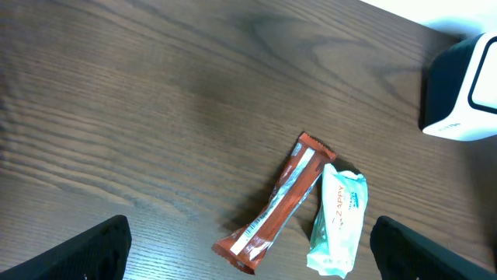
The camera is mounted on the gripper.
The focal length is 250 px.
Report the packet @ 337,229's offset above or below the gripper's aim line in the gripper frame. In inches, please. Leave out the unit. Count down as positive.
5.0
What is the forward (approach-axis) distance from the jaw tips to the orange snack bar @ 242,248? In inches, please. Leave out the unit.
4.3
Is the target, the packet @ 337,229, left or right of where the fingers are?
right
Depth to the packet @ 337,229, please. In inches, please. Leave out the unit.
10.4
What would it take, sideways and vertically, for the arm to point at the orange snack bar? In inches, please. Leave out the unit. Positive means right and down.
-0.3, 5.4
